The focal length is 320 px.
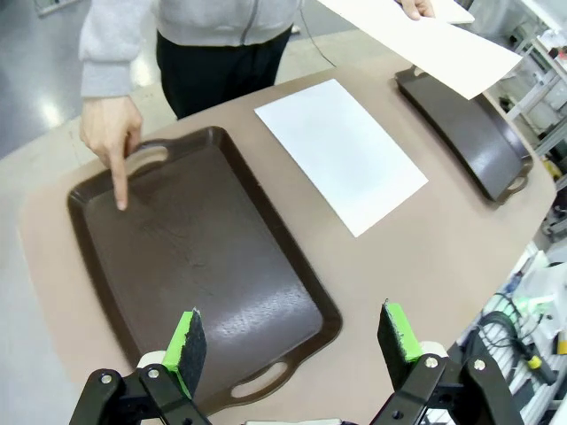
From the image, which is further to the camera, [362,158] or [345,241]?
[362,158]

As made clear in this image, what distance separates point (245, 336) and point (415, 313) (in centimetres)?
27.8

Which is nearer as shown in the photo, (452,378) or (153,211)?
(452,378)

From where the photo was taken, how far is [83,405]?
6.8cm

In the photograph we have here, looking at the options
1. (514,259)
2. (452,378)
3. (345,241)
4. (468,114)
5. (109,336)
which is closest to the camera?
(452,378)

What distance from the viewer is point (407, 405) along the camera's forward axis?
7.0 centimetres

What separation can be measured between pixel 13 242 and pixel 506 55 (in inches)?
75.02

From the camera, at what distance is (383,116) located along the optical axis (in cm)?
63.8

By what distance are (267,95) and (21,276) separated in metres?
1.44

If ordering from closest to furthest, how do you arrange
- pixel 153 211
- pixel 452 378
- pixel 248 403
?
pixel 452 378, pixel 248 403, pixel 153 211

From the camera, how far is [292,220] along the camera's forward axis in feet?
1.65

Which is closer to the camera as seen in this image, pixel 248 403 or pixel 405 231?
pixel 248 403

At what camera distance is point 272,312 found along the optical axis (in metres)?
0.44

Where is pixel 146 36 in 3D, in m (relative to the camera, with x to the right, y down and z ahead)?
(-0.970, -1.260, 1.921)

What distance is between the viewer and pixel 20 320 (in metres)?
1.06

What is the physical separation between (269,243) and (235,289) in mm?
88

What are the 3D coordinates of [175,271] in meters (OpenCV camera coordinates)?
(-0.150, 0.085, 0.434)

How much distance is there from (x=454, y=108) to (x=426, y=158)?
223 mm

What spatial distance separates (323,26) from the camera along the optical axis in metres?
2.27

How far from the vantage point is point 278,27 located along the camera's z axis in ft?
2.06

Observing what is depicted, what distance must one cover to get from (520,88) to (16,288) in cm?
452.9

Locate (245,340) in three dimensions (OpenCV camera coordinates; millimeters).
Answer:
(-49, 178, 414)

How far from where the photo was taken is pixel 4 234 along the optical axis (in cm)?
119.6
